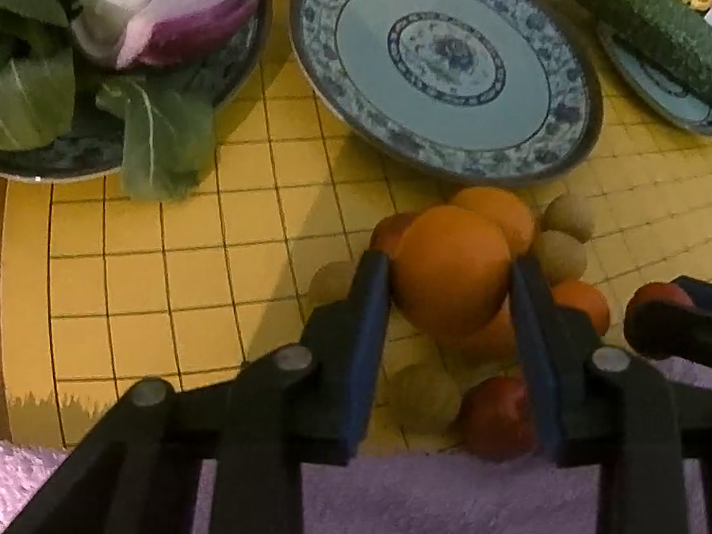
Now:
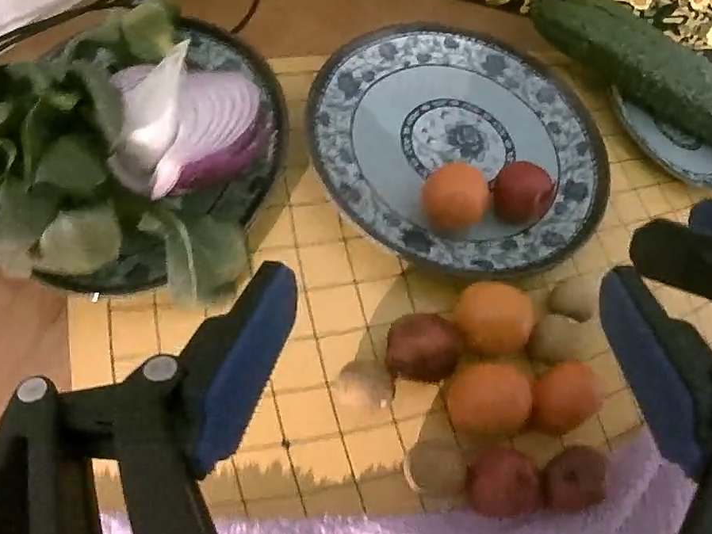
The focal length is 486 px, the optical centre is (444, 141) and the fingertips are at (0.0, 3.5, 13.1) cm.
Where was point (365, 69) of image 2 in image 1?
out of view
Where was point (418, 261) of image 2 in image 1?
[405, 160]
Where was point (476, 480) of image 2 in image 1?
[472, 415]
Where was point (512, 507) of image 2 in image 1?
[513, 448]
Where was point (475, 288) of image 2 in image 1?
[465, 194]
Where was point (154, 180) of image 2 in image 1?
[120, 43]
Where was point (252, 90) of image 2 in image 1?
out of view
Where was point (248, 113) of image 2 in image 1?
out of view
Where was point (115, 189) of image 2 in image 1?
[76, 50]
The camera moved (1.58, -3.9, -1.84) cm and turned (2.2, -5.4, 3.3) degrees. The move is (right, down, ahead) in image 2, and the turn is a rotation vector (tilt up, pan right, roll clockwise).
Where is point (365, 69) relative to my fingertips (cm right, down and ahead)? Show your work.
In image 1: out of view, so can't triangulate
Estimated depth ~ 29.0 cm
Right of the camera = (x - centre x) * depth / focal length = (365 - 444) * 29.0 / 486 = -4.7 cm
Down from the camera = (y - centre y) * depth / focal length = (69 - 141) * 29.0 / 486 = -4.3 cm
From the fingertips = (right, down, depth) - fingertips = (-4.7, -4.3, 29.0) - (0.0, 3.5, 13.1) = (-4.7, -7.8, 15.9) cm
Between the fingers? no
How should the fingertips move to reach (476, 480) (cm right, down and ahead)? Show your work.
In image 1: (472, 415)
Lens distortion: noticeable, but triangulation still works here
Corrected for the turn = (472, 415) rotated by (-2.2, 5.4, -3.3) degrees = (536, 440)
Disparity in x = 536 - 476 = 60 px
Pixels from centre = 536 - 444 = 92 px
Depth = (focal length * move right - pixels from centre * move ahead) / disparity = (486 * 1.58 - 92 * (-1.84)) / 60 = (767.88 - (-169.28)) / 60 = 937.16 / 60 = 15.6 cm
Right of the camera ~ 1.3 cm
Down from the camera ~ 13.3 cm
From the fingertips = (right, down, depth) - fingertips = (1.3, 13.3, 15.6) - (0.0, 3.5, 13.1) = (1.3, 9.8, 2.5) cm
Between the fingers? no
